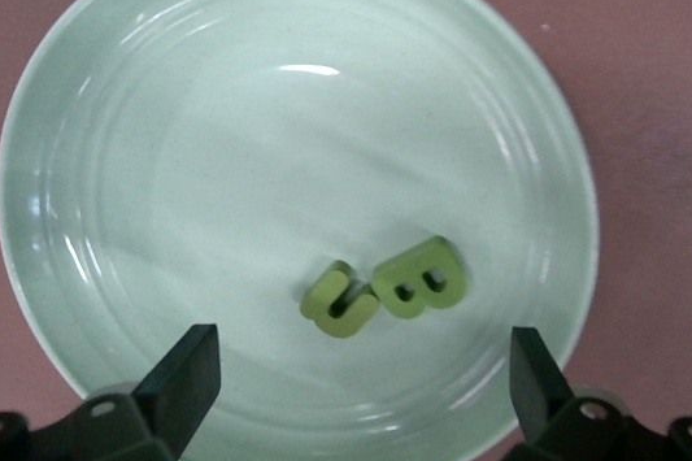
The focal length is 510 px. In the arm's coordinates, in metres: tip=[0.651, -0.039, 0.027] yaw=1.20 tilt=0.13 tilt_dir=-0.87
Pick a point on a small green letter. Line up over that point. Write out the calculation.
Small green letter: at (420, 277)
Where the gripper would land: (372, 318)
Offset right in the image ~ 0.018 m
Offset up in the image ~ 0.018 m
Image right, in the arm's axes = (cos(yaw), sin(yaw)) = (cos(1.20), sin(1.20)) = (0.362, 0.932)
Image up, in the arm's axes = (-sin(yaw), cos(yaw)) = (-0.932, 0.362)
Move = offset right * image right + offset up * image up = 0.018 * (0.362, 0.932) + 0.018 * (-0.932, 0.362) = (-0.010, 0.023) m
Target = tip + move = (0.651, -0.039) + (-0.010, 0.023) = (0.641, -0.016) m
Length of the move = sqrt((-0.010)**2 + 0.023**2) = 0.025 m
Lined up already (within 0.02 m)? 0.025 >= 0.02, so no
